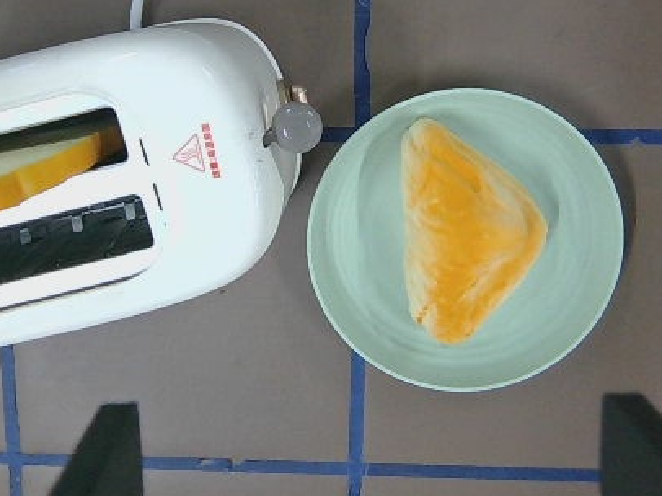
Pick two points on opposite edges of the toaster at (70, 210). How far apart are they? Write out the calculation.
Real span ≈ 12.9 cm
Opposite edges: (30, 52), (98, 321)
Apparent span = √((98 − 30)² + (321 − 52)²) = 277 px
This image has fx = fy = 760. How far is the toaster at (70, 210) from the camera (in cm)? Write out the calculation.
Distance from the camera = focal length × real span ÷ apparent span = 760 × 12.9 ÷ 277 = 35.4 cm
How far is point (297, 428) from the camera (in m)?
0.530
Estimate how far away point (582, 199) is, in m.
0.482
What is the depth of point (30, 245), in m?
0.415
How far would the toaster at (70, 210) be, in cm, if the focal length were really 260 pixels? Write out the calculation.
Distance from the camera = focal length × real span ÷ apparent span = 260 × 12.9 ÷ 277 = 12.1 cm
